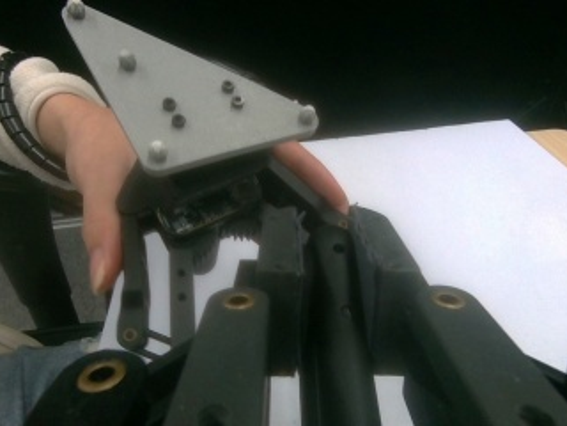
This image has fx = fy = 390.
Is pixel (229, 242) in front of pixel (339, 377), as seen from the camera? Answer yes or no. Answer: no
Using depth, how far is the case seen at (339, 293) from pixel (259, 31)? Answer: approx. 1.027 meters
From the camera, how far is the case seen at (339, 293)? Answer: approx. 0.085 meters
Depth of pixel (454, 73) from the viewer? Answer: approx. 1.217 meters
